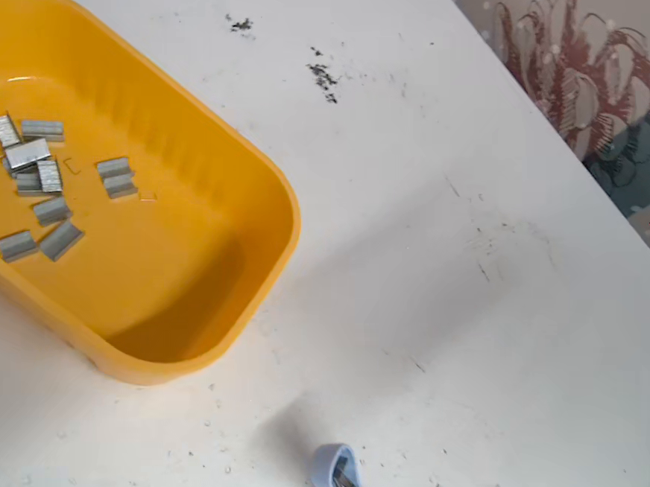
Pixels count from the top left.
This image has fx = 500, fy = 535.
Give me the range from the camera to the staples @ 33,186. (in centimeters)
Estimated at 31.2 cm.

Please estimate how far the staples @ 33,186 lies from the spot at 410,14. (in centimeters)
Somewhere around 48.4 cm.

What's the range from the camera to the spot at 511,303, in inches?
18.8 in from the camera.

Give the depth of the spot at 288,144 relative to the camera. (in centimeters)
It's roughly 44.4 cm from the lens.

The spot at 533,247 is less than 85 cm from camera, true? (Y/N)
Y

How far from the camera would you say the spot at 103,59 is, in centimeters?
Somewhere near 33.1 cm.

